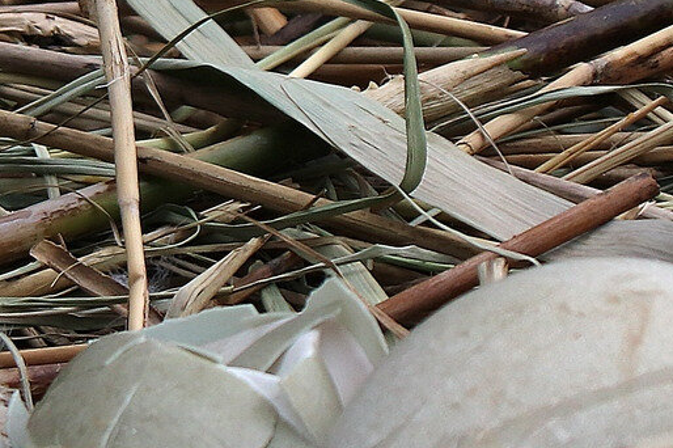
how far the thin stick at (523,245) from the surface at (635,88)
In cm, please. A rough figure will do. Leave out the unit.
12

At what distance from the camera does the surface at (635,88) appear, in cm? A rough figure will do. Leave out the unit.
58

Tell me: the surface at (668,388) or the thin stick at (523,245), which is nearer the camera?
surface at (668,388)

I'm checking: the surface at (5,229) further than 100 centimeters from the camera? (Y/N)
N.

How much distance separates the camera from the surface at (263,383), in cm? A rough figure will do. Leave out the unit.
43

